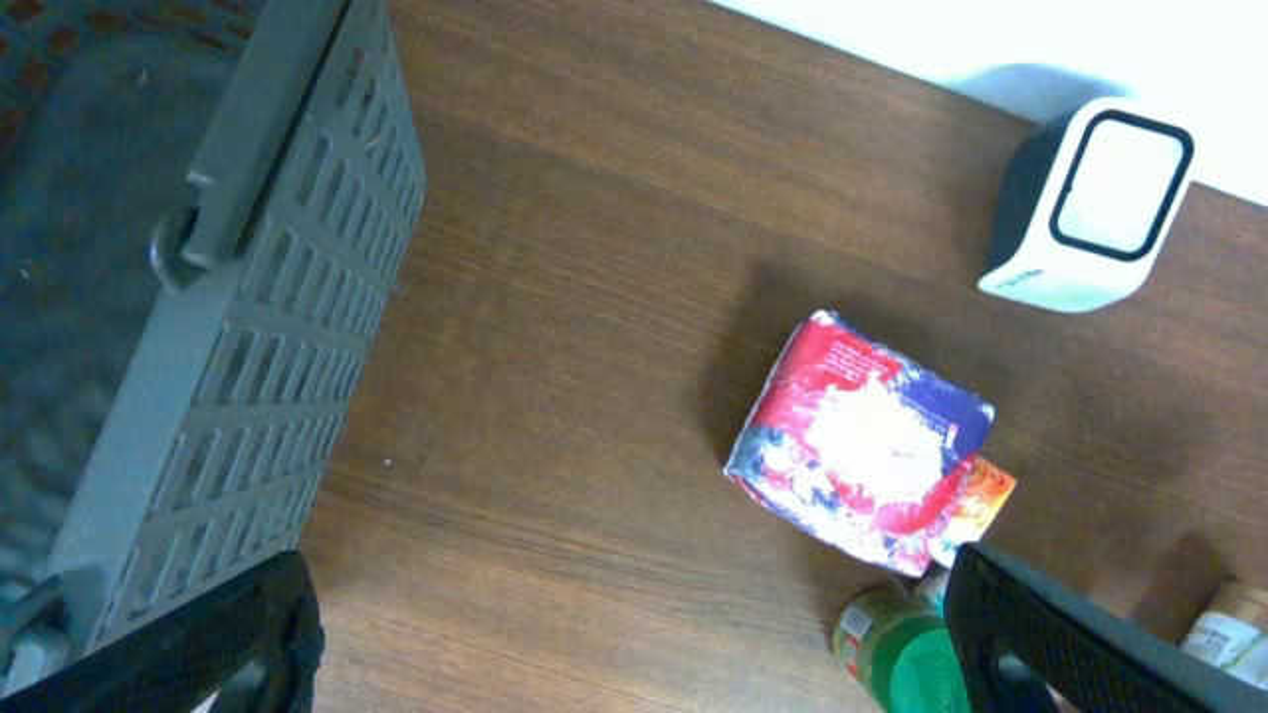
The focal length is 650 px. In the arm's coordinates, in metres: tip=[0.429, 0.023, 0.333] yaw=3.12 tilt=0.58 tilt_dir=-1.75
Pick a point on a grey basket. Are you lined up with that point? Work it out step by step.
Grey basket: at (212, 155)
Going straight down, the gripper lands at: (583, 465)
Gap right in the picture ≈ -0.111 m
Gap up in the picture ≈ 0.099 m
Picture right, in the arm's axes = (cos(yaw), sin(yaw)) = (cos(3.12), sin(3.12)) = (-1.000, 0.022)
Picture up, in the arm's axes = (-sin(yaw), cos(yaw)) = (-0.022, -1.000)
Move = gap right * picture right + gap up * picture up = -0.111 * (-1.000, 0.022) + 0.099 * (-0.022, -1.000) = (0.109, -0.101) m
Goal = tip + move = (0.429, 0.023) + (0.109, -0.101) = (0.538, -0.078) m
Distance to move = sqrt(0.109^2 + (-0.101)^2) = 0.149 m
Lined up (within 0.02 m)? 0.149 >= 0.02, so no
